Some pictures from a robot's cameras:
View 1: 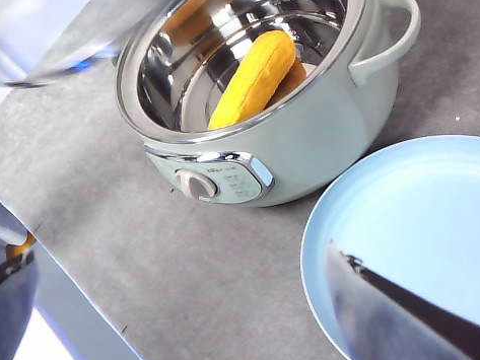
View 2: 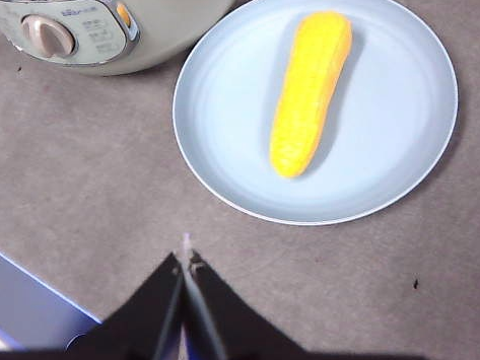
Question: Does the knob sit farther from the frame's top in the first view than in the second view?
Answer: yes

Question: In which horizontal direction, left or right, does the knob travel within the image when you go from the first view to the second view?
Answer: left

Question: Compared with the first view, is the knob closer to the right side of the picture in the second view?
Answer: no

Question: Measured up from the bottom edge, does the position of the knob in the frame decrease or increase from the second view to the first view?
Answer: decrease

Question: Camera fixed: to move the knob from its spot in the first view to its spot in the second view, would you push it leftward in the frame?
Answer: yes

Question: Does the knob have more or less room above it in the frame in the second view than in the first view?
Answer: less

